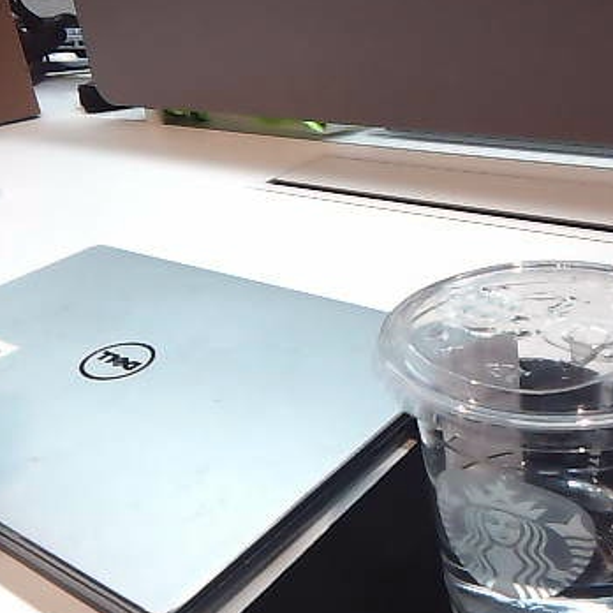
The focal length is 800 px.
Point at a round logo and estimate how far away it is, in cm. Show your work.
Position in the image: (117, 360)
Edges: (79, 367), (154, 355)
Size in pixels = sqrt((154 - 79)^2 + (367 - 355)^2) = 76 px
Physical size: about 4.0 cm
Depth = focal length * physical size / size in pixels = 800 * 4.0 / 76 = 42.1 cm
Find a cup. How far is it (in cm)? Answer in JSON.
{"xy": [552, 379], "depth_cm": 20.7}
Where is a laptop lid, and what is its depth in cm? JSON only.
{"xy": [132, 418], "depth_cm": 38.0}
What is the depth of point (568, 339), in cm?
22.0
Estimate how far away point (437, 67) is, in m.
0.73
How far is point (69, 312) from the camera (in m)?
0.49
